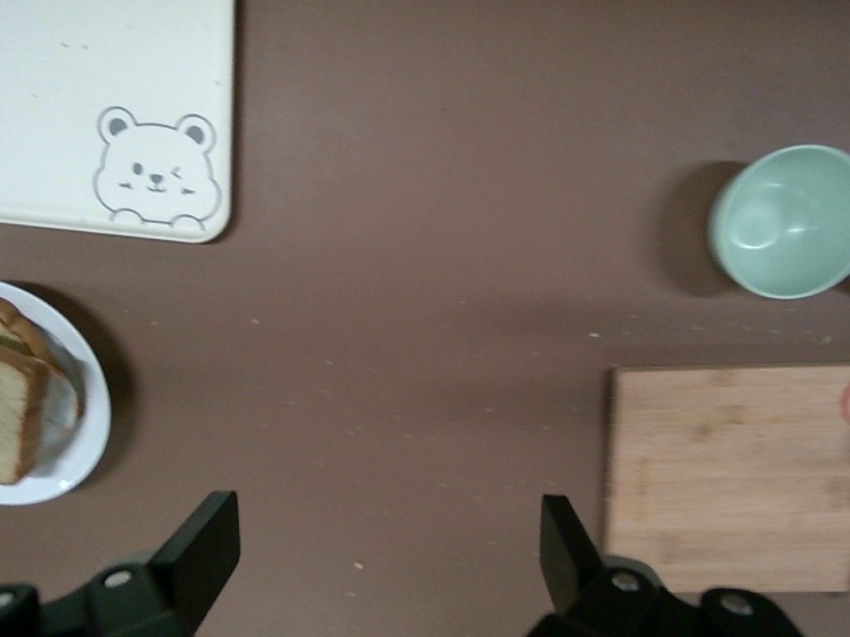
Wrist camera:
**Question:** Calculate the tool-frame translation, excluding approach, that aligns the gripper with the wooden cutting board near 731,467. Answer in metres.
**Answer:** right 0.304; down 0.118

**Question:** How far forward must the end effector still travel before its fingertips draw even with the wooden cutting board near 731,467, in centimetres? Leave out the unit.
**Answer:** 31.0

